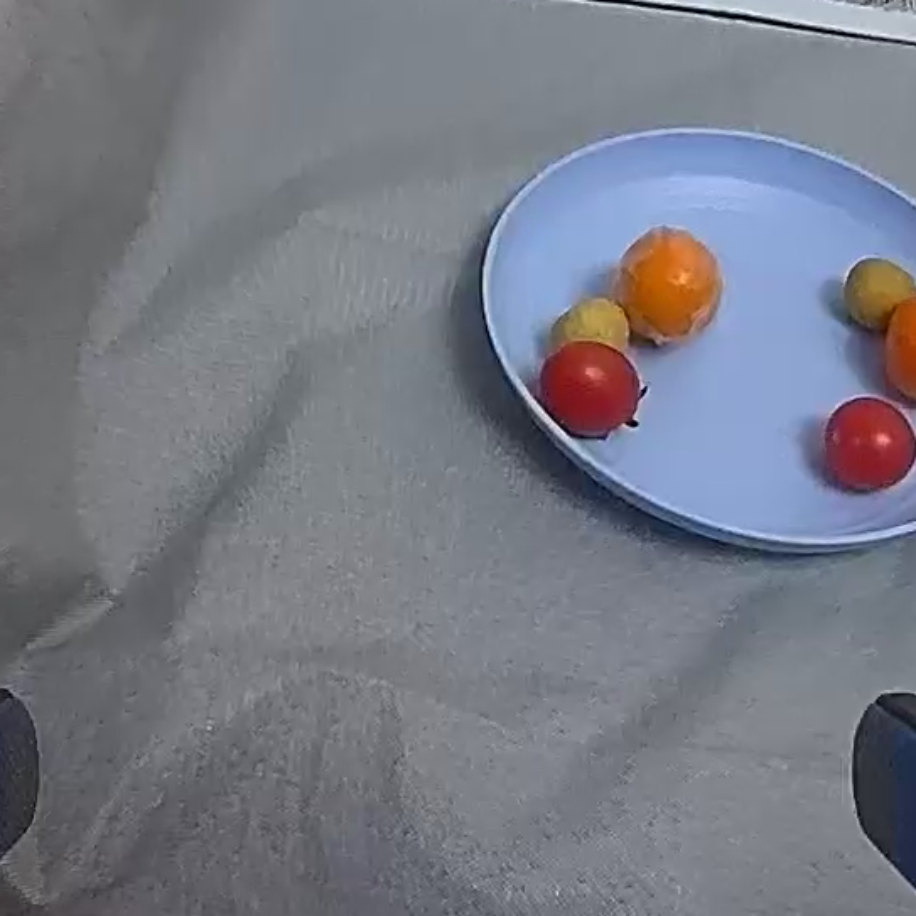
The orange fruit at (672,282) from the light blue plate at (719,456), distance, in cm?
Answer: The distance is about 6.0cm.
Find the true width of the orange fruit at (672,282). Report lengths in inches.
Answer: Just about 1.4in.
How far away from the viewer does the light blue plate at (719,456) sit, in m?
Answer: It's roughly 0.408m from the lens.
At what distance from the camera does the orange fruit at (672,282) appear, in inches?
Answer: 16.4in or so.
